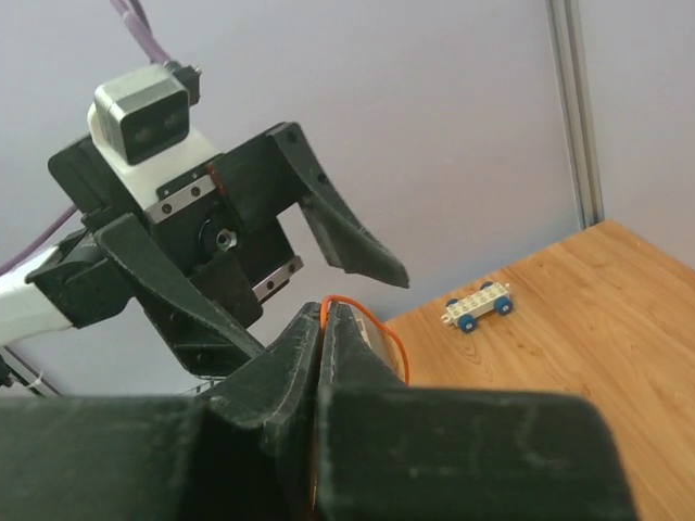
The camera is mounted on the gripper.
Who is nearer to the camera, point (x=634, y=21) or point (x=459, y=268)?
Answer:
point (x=634, y=21)
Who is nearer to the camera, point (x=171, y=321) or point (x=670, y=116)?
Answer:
point (x=171, y=321)
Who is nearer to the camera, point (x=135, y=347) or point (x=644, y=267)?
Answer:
point (x=644, y=267)
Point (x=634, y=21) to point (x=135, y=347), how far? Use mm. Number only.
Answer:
894
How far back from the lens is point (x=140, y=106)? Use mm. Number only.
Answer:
228
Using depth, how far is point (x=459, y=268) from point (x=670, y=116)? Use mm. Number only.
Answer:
398
